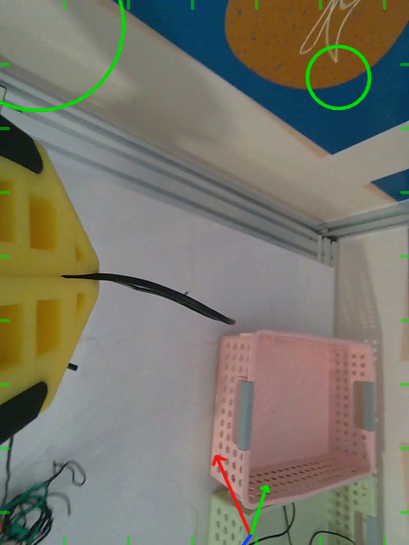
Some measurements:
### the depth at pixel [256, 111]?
42 centimetres.

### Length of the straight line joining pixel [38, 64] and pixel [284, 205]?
45 centimetres.

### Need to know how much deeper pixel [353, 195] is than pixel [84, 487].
24 centimetres.

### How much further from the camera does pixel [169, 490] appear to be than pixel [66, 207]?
35 centimetres.

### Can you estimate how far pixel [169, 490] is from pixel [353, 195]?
55 centimetres.

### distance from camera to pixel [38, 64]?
39 centimetres.

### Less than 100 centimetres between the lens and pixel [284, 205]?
Yes.

